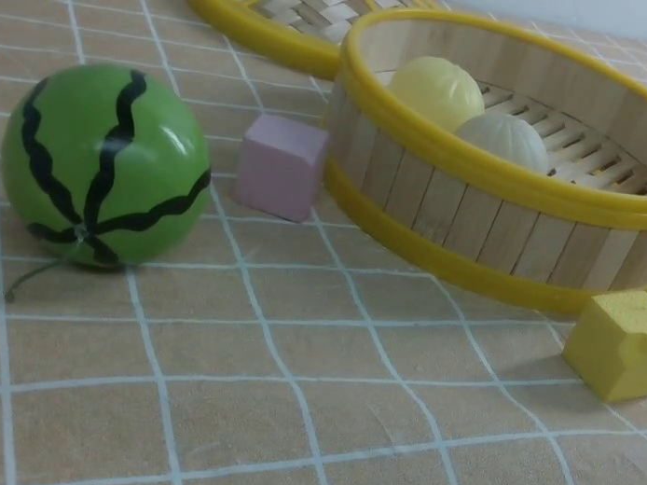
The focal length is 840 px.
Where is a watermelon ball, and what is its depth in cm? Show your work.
Position in the image: (106, 166)
Edges: (59, 72), (151, 257)
Span in the image = sqrt((151 - 59)**2 + (257 - 72)**2) = 207 px
Physical span ~ 7.1 cm
Distance from the camera = focal length * physical span / span in the image = 840 * 7.1 / 207 = 28.8 cm
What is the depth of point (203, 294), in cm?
34.1
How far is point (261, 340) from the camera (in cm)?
32.9
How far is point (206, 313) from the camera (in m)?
0.332
